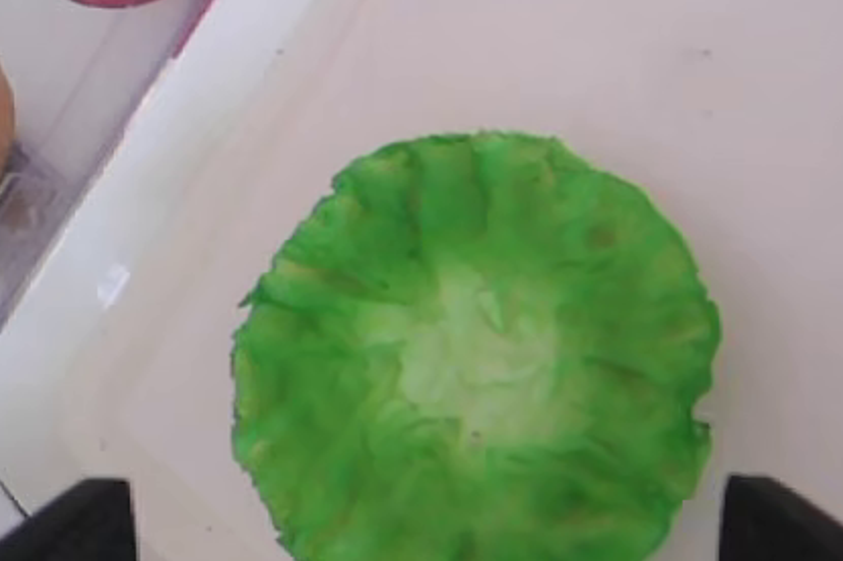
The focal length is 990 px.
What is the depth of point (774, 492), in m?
0.11
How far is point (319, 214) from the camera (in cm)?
25.2
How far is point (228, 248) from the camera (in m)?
0.30
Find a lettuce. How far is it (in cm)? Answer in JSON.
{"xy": [478, 381], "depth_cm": 23.4}
